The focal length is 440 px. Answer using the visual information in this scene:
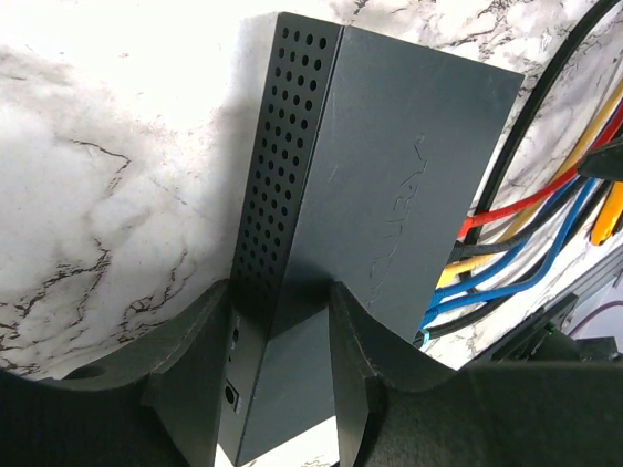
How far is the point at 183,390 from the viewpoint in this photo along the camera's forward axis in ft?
0.272

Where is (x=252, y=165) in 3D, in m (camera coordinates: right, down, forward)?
(-0.018, -0.021, 0.131)

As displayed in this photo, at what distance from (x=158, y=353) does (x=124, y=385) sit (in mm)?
24

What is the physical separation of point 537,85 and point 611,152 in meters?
0.049

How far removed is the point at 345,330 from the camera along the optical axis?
100 millimetres

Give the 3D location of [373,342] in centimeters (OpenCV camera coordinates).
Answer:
(1.3, 2.3, 9.1)

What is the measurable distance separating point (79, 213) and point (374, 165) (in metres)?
0.083

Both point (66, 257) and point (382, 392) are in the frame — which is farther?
point (66, 257)

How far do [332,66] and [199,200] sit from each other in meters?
0.054

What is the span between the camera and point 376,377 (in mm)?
69

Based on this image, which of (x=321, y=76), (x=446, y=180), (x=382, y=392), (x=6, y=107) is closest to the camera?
(x=382, y=392)

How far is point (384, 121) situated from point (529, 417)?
0.342 ft

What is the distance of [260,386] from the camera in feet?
0.490

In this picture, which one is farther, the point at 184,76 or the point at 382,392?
the point at 184,76

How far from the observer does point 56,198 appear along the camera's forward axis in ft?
0.329

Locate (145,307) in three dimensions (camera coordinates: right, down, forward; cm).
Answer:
(-5.1, 2.3, 13.2)

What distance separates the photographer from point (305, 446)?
0.870 ft

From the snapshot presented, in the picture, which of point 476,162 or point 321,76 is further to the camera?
point 476,162

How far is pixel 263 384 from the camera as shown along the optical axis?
151 millimetres

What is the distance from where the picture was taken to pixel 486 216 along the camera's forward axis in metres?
0.245

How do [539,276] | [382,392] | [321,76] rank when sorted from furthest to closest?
[539,276], [321,76], [382,392]

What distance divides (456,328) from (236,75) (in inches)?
9.00

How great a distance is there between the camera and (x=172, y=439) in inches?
2.97
